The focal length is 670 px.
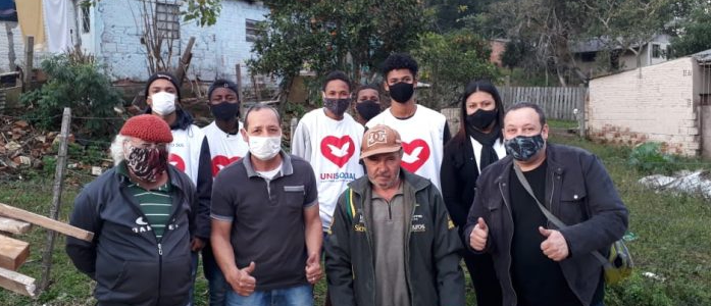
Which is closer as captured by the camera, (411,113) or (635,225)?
(411,113)

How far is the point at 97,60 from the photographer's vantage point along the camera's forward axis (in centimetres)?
1493

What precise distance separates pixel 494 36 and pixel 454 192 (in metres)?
33.0

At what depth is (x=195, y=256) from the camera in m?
3.79

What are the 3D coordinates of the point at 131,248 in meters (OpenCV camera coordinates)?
(-1.04, 0.44, 3.08)

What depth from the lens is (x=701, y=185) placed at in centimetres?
943

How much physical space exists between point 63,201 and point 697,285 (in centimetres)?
738

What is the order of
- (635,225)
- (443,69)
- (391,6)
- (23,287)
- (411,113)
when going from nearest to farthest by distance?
(23,287) → (411,113) → (635,225) → (391,6) → (443,69)

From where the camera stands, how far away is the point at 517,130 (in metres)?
3.23

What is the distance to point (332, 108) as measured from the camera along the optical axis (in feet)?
14.5

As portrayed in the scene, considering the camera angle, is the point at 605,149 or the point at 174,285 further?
the point at 605,149

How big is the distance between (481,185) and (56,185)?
12.1 feet

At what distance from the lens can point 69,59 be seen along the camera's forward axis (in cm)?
1264

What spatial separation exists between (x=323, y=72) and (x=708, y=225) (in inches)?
305

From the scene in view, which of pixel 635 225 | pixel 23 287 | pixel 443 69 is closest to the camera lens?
pixel 23 287

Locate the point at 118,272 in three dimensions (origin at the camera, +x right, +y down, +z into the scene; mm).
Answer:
(-1092, 553, 3064)

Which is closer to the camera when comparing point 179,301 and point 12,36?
point 179,301

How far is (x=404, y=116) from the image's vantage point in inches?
167

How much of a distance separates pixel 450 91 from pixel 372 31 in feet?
11.9

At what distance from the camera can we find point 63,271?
602cm

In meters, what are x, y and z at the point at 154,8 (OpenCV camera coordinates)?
(-5.27, -3.79, 17.45)

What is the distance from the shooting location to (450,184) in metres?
3.96

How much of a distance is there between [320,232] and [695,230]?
5666mm
